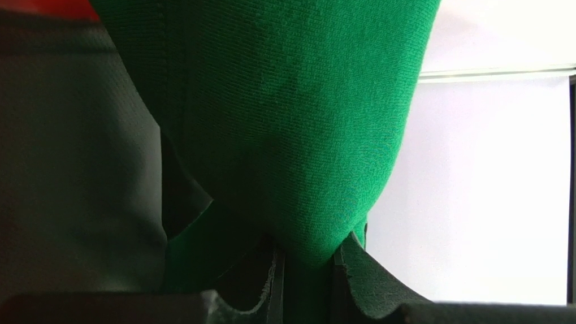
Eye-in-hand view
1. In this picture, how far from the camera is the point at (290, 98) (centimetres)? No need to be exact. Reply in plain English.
From where the picture was taken, the point at (290, 98) is about 9 centimetres away.
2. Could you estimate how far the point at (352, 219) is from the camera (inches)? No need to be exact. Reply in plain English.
The estimated depth of the point at (352, 219) from the camera is 4 inches.
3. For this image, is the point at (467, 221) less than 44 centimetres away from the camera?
No.
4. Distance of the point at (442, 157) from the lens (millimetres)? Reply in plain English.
Along the camera's viewing axis, the point at (442, 157) is 992 millimetres out.
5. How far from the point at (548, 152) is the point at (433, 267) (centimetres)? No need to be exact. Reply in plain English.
The 3D distance between the point at (433, 267) and the point at (548, 152) comes to 44 centimetres.
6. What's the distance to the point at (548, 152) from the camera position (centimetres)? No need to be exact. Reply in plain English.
The camera is separated from the point at (548, 152) by 94 centimetres.
